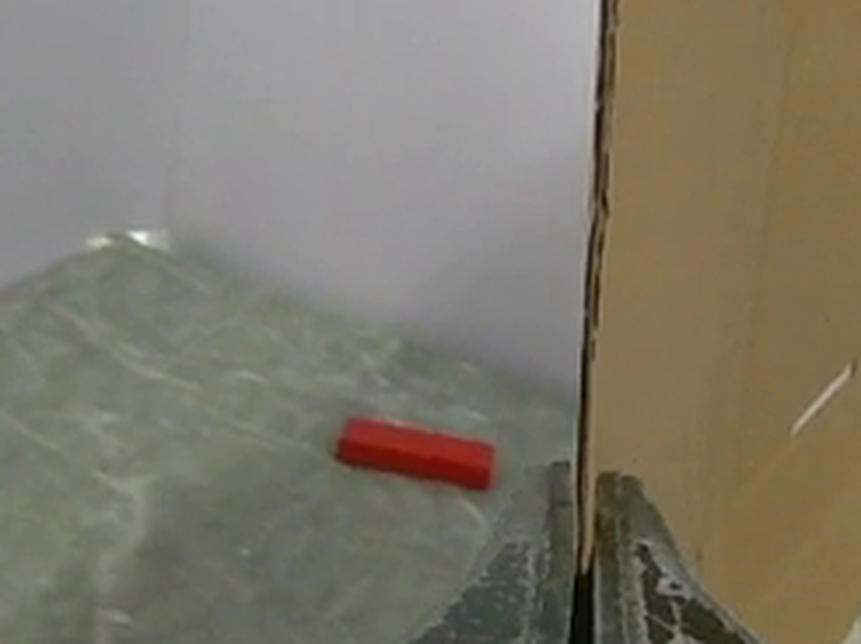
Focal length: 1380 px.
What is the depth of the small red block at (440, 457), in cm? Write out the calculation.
Physical size ≈ 8.5 cm
Edge pixels: (342, 438), (493, 468)
Size in the image = √((493 − 342)² + (468 − 438)²) = 154 px
Depth = focal length × physical size / size in the image = 1380 × 8.5 / 154 = 76.2 cm
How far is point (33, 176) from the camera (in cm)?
86.7
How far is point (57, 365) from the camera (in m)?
0.788
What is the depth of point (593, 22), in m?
0.855
